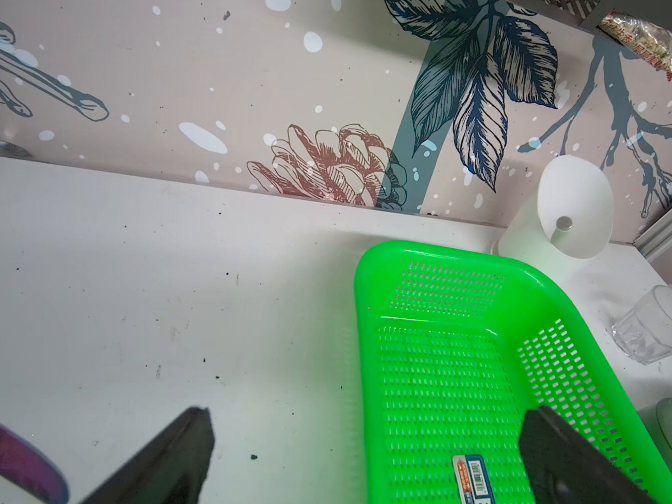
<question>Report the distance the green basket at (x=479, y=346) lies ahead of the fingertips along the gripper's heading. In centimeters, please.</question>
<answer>24.8 centimeters</answer>
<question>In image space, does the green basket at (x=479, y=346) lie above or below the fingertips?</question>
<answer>Above</answer>
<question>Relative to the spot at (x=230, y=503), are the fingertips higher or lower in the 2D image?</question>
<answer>Higher</answer>
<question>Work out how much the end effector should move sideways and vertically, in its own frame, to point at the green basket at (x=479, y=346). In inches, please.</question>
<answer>Right by 5.4 inches; down by 8.8 inches</answer>
